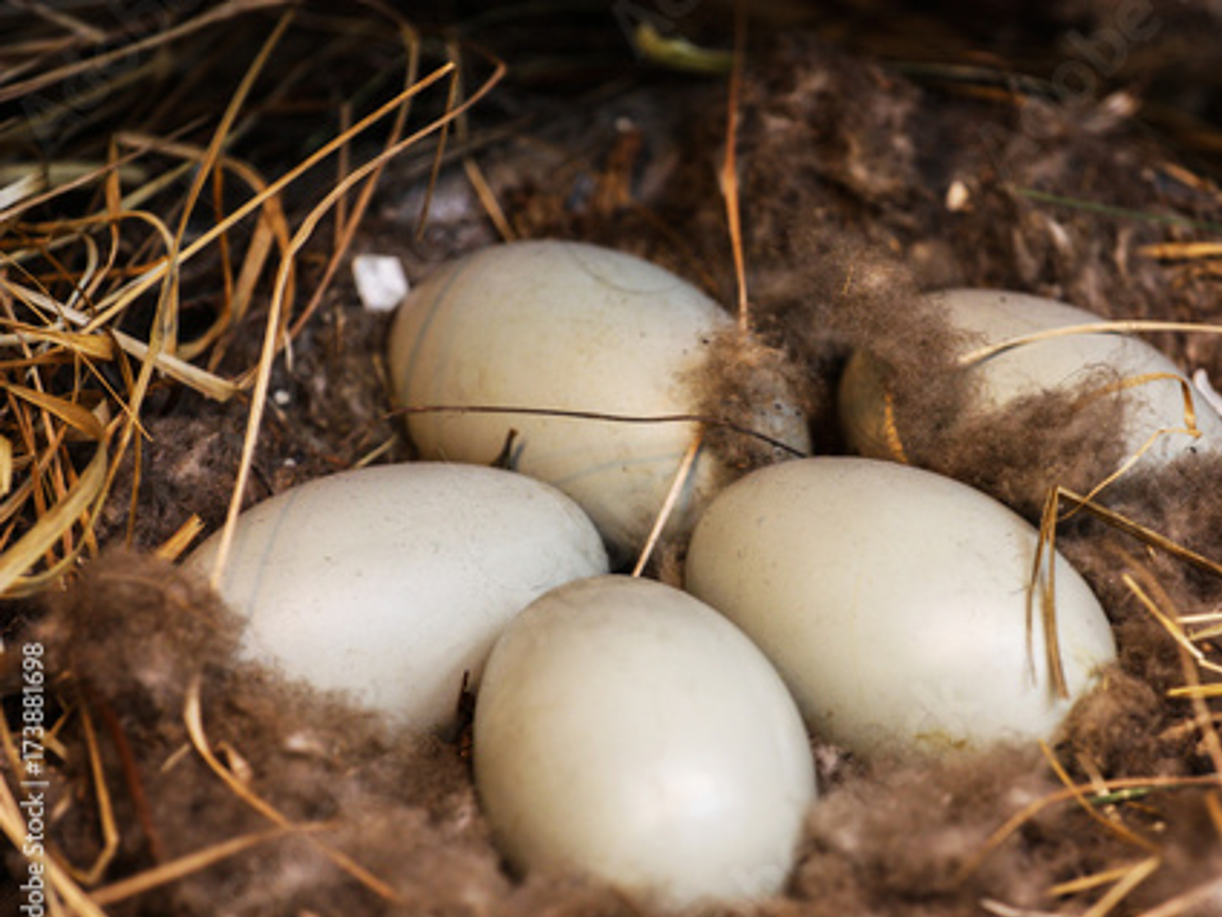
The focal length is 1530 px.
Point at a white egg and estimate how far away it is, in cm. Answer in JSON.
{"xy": [894, 604], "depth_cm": 20.9}
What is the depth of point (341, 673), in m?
0.209
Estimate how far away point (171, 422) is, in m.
0.248
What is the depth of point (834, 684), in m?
0.211
